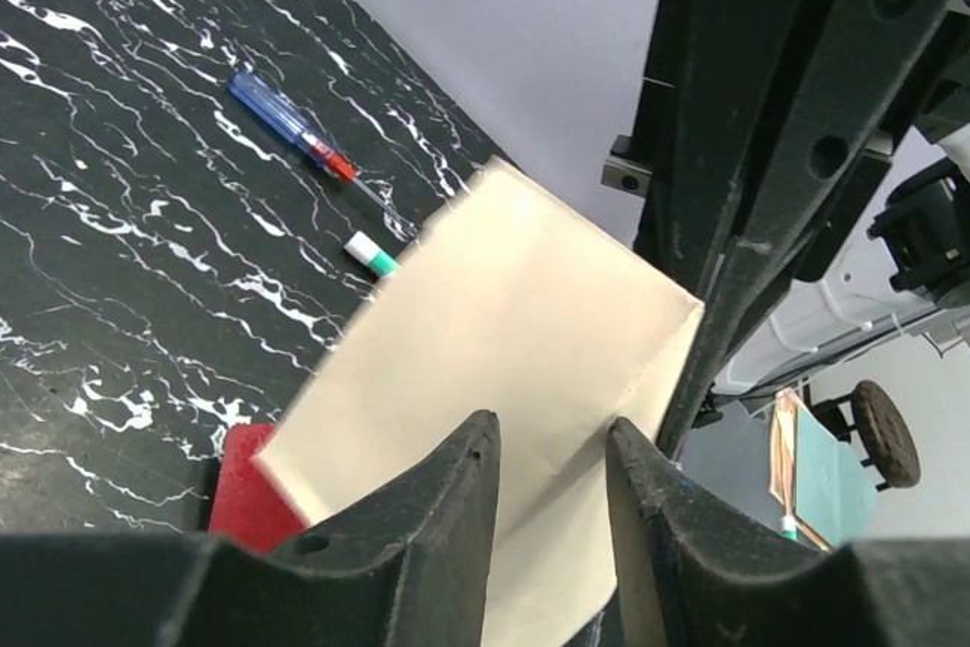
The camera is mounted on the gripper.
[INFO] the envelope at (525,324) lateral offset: Left by 0.5 centimeters
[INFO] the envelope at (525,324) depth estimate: 14.8 centimeters
